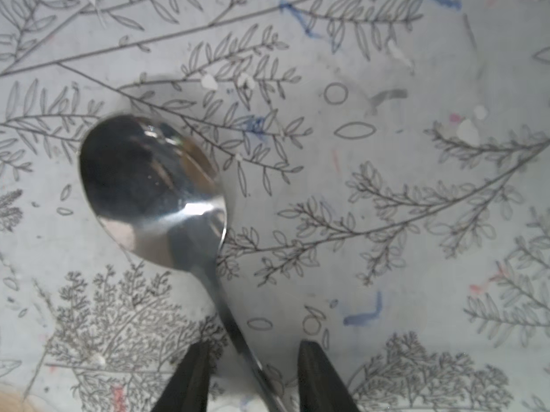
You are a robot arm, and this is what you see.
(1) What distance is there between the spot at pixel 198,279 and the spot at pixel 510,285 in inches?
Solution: 3.8 in
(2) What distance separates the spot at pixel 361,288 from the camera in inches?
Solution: 3.8 in
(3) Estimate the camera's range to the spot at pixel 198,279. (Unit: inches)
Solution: 3.7 in
